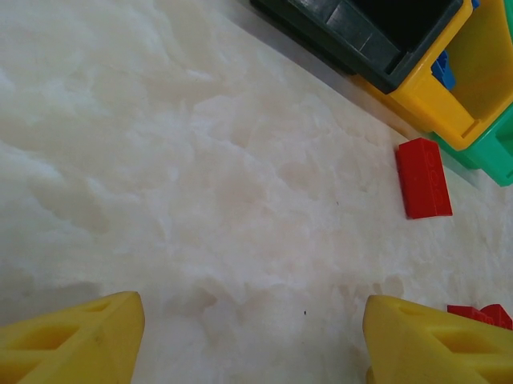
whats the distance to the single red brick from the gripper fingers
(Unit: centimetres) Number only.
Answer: 21.0
